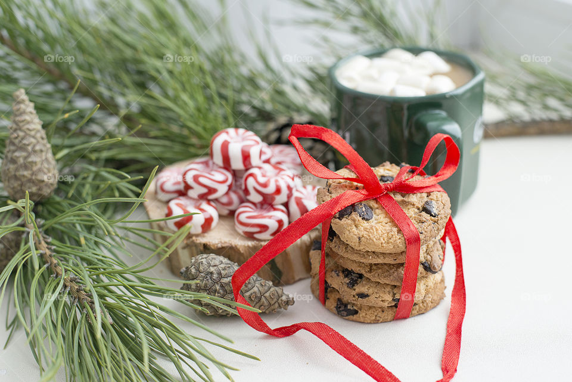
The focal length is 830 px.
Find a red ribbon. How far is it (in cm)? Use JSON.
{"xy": [400, 221], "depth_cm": 37.6}
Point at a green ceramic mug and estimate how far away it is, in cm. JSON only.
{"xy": [415, 123], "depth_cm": 43.7}
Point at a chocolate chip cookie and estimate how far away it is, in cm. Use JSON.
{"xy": [366, 285], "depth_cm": 39.0}
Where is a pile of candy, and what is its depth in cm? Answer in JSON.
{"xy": [238, 186], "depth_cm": 44.4}
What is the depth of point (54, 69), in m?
0.48
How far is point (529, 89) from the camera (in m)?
0.55
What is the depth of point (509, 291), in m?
0.41
